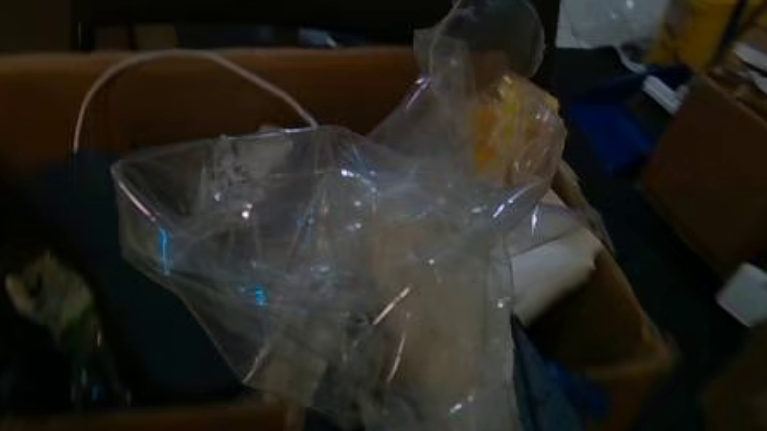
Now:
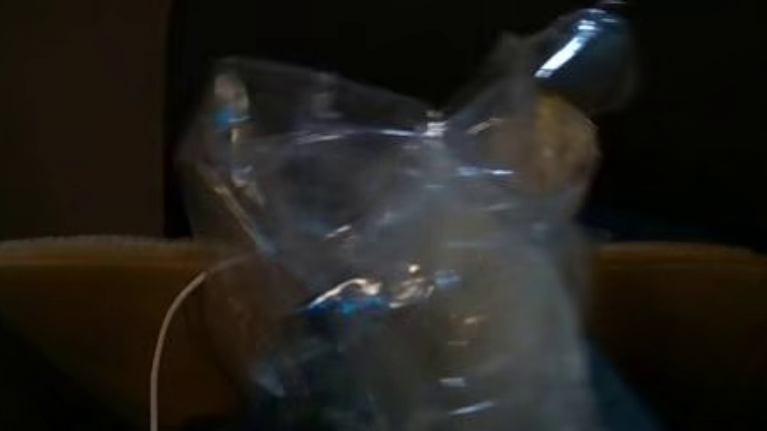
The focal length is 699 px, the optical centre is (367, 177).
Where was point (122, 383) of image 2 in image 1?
[44, 170]
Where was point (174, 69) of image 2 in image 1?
out of view
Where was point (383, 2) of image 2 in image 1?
out of view
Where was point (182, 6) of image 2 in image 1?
out of view
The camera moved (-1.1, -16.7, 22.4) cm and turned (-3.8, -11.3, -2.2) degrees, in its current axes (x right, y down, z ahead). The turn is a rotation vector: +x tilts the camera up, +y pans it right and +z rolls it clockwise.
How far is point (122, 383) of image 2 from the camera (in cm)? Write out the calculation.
Match in image 1: (44, 170)
Lens distortion: small
Corrected for the turn = (44, 170) rotated by (3.8, 11.3, 2.2) degrees = (200, 116)
Parallax in y = 116 − 383 = -267 px
Pixels from centre = 116 − 177 = -61 px
Depth = (focal length × move down − pixels from centre × move ahead) ÷ parallax = (699 × (-16.7) − (-61) × 22.4) ÷ (-267) = (-11673.3 − (-1366.4)) ÷ (-267) = -10306.9 ÷ (-267) = 38.6 cm
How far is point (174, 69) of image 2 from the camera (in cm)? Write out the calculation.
Match in image 1: out of view, so can't triangulate
Estimated depth ≈ 37.6 cm
